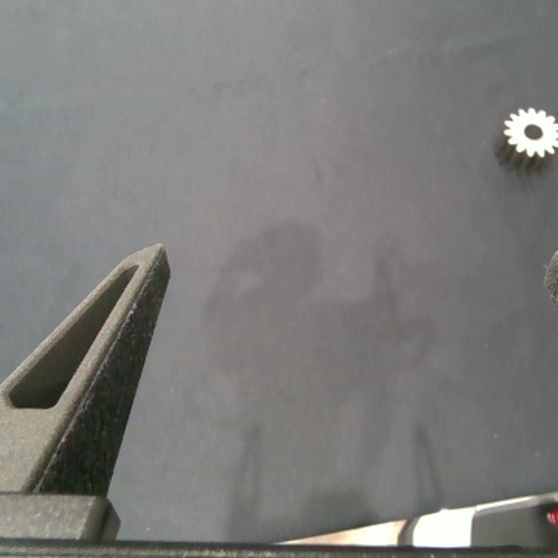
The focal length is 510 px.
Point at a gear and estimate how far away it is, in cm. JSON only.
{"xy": [530, 134], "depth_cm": 37.1}
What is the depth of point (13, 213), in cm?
37.8
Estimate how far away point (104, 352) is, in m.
0.087
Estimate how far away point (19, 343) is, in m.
0.343
